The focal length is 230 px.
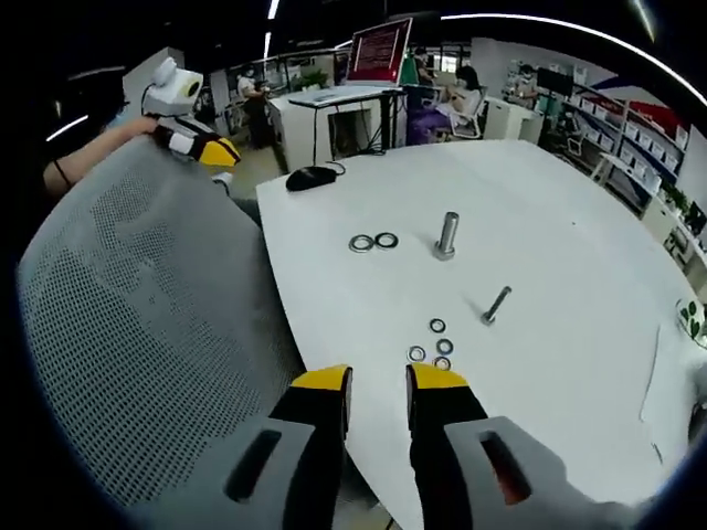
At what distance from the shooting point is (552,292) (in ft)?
0.86

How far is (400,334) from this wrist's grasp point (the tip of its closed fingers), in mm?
117

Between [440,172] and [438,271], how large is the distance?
0.32 m

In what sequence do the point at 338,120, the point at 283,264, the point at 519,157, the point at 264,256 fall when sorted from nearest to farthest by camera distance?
the point at 283,264 → the point at 264,256 → the point at 519,157 → the point at 338,120

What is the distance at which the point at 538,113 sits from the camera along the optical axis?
2641mm

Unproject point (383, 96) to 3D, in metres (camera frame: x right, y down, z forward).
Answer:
(0.041, -0.457, 0.522)

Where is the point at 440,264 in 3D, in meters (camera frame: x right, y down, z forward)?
(0.097, 0.002, 0.307)

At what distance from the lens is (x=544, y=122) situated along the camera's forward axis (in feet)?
8.58

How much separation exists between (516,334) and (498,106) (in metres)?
3.78

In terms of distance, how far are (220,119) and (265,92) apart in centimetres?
182.6

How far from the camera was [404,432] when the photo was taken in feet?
0.55

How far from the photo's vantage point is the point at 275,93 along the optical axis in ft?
9.86

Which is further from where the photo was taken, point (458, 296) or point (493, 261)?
point (493, 261)

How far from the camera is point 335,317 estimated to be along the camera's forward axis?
257mm

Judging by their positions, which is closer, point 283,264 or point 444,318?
point 444,318

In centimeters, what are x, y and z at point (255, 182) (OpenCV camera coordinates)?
(-129.6, -91.8, 233.8)

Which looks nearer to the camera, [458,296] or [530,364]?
[530,364]

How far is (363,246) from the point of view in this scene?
13.21 inches

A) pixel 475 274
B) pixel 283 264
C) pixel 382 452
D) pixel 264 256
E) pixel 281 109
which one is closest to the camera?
pixel 382 452

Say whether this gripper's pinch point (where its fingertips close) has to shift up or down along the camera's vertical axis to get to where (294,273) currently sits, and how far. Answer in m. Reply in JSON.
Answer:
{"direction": "up", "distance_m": 0.041}

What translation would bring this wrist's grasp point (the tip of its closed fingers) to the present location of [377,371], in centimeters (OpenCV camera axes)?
(-0.3, 5.2, 8.5)

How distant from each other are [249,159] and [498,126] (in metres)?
3.81

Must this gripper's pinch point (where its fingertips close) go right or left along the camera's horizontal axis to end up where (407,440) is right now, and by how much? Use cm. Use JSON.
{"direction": "right", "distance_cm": 2.3}

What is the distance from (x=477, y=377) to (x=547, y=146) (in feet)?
15.48

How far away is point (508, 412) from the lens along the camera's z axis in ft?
0.55

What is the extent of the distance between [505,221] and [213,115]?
5.71 meters

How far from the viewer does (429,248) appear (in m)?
0.33
